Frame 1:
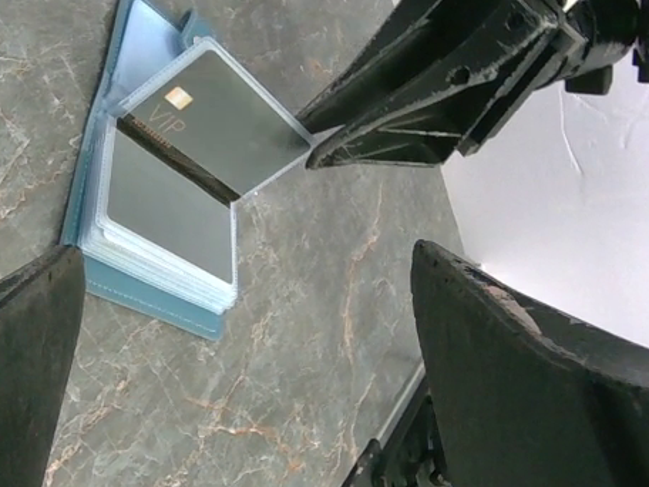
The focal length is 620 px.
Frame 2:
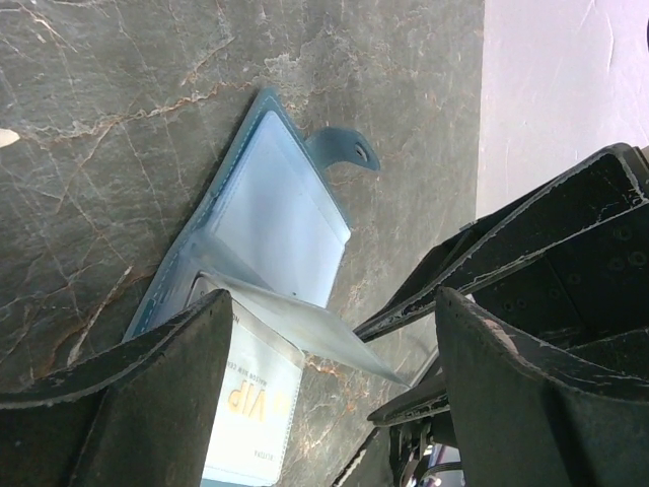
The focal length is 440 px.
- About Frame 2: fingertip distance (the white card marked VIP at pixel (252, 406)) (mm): 61
